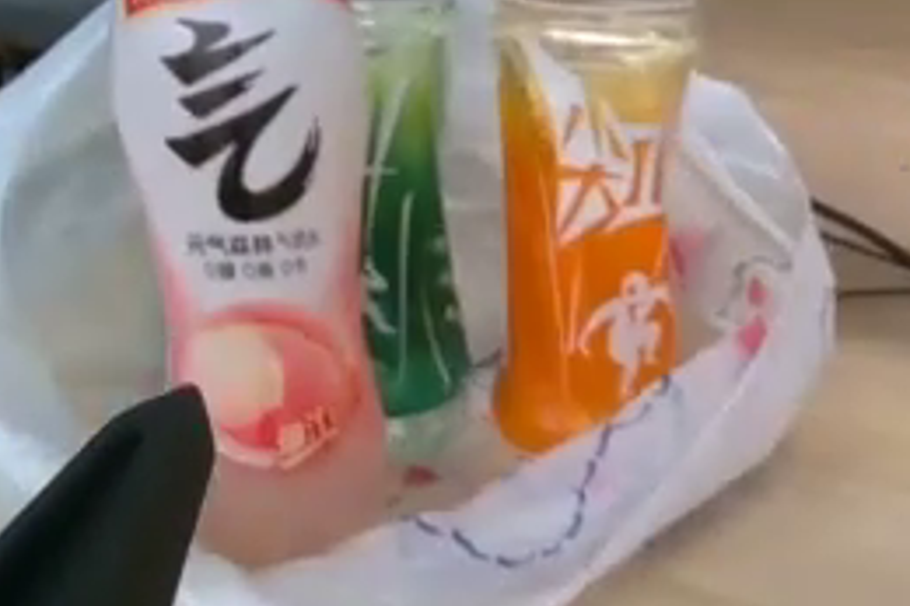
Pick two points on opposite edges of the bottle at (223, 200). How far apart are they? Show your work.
Real size ≈ 5.5 cm
Edges: (145, 205), (354, 193)
Size in the image = √((354 − 145)² + (205 − 193)²) = 209 px
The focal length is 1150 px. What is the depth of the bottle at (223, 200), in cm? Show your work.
Distance = focal length × real size / size in the image = 1150 × 5.5 / 209 = 30.3 cm
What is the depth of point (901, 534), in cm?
38.6
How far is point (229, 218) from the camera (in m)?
0.298
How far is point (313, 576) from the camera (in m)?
0.325
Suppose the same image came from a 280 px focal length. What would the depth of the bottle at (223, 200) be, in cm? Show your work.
Distance = focal length × real size / size in the image = 280 × 5.5 / 209 = 7.4 cm
